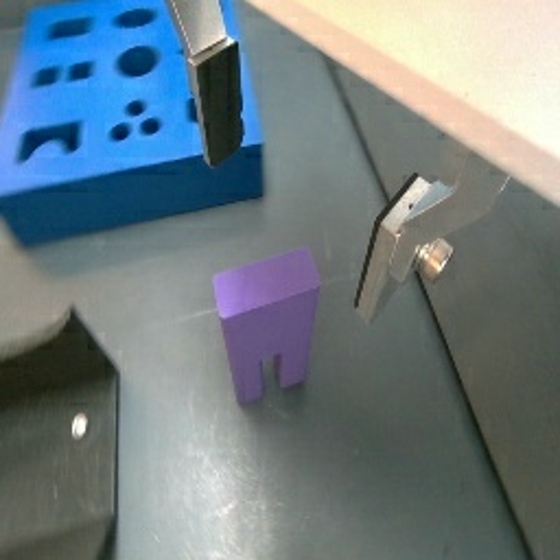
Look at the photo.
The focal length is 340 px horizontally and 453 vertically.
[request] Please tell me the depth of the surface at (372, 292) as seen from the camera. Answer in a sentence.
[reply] The image puts the surface at (372, 292) at a depth of 12.9 cm.
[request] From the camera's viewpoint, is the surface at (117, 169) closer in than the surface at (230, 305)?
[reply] no
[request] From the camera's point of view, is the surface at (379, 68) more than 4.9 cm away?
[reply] yes
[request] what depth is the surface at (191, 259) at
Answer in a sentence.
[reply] The camera is separated from the surface at (191, 259) by 30.3 cm.
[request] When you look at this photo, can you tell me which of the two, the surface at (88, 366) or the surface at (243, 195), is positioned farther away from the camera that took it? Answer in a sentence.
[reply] Measured from the camera, the farther of the surface at (88, 366) and the surface at (243, 195) is the surface at (243, 195).
